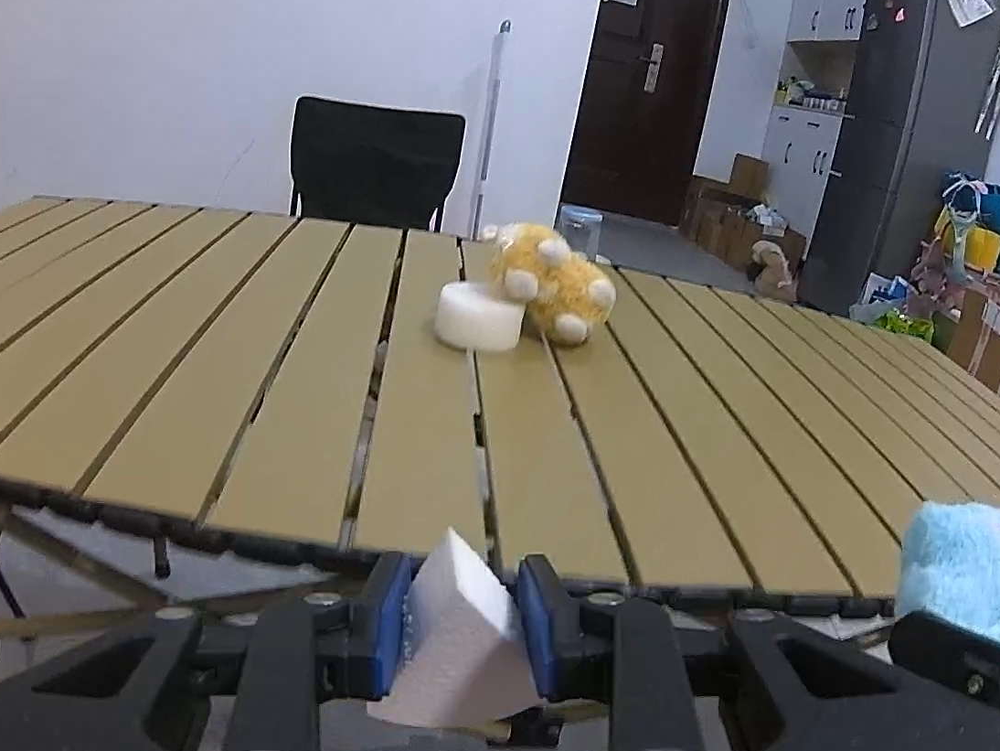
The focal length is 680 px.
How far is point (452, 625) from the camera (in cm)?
12.2
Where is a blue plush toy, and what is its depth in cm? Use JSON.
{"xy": [984, 569], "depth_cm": 15.8}
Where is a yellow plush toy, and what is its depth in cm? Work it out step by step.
Pixel: (569, 296)
Opposite edges: (495, 226), (596, 325)
Apparent size = sqrt((596 - 495)**2 + (325 - 226)**2) = 141 px
True size ~ 9.9 cm
Distance from the camera = focal length * true size / apparent size = 680 * 9.9 / 141 = 47.7 cm
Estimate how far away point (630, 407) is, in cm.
42.1
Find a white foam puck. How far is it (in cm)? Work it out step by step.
Pixel: (472, 317)
Opposite edges: (437, 310), (521, 324)
Apparent size = sqrt((521 - 437)**2 + (324 - 310)**2) = 85 px
True size ~ 5.8 cm
Distance from the camera = focal length * true size / apparent size = 680 * 5.8 / 85 = 46.4 cm
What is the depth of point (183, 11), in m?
1.575
